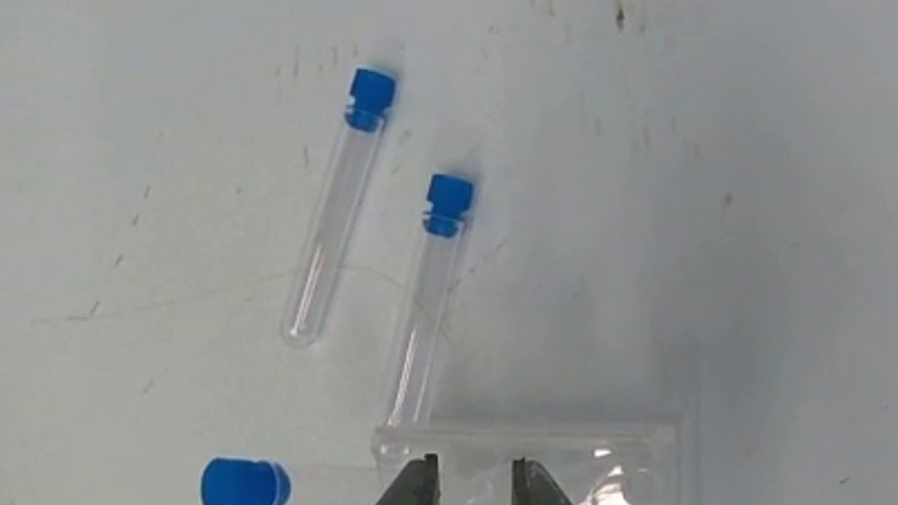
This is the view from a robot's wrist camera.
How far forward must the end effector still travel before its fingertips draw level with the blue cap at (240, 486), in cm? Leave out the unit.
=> 1.7
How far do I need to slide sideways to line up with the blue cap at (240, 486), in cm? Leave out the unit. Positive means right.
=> -4.9
